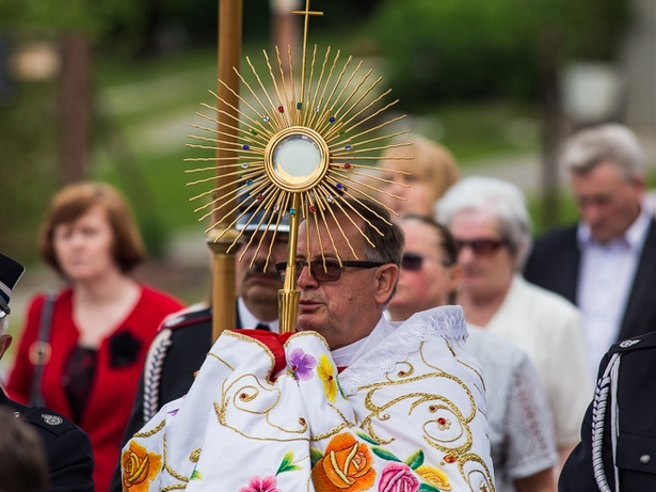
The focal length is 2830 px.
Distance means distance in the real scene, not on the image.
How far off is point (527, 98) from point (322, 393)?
35824 mm

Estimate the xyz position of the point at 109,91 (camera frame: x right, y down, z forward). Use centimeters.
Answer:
(-411, -290, 5315)

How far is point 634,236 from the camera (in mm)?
12725

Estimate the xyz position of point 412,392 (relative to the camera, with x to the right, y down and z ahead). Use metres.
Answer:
(0.21, 0.37, 7.13)

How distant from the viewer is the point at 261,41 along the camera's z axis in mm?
57641

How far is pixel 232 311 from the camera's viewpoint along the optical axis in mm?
8451

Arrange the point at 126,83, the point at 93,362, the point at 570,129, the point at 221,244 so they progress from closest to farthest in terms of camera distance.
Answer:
the point at 221,244
the point at 93,362
the point at 570,129
the point at 126,83

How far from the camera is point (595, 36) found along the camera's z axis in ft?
126

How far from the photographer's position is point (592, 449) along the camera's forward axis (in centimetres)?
707

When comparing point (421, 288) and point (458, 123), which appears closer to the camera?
point (421, 288)

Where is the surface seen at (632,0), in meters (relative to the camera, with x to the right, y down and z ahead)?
(4.09, -3.30, 38.16)

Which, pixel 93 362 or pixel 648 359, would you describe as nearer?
pixel 648 359

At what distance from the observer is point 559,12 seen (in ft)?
132

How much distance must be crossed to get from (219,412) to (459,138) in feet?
109

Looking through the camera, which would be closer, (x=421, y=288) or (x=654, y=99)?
(x=421, y=288)

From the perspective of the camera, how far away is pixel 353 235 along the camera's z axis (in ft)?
24.4

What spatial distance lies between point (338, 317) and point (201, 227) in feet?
86.9

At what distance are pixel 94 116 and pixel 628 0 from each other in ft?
40.4

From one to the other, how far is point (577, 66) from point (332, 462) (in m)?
29.8

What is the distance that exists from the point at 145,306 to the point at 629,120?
25.0m

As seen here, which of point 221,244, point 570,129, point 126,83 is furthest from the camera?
point 126,83

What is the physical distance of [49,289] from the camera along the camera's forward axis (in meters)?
26.7

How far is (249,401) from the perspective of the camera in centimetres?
671
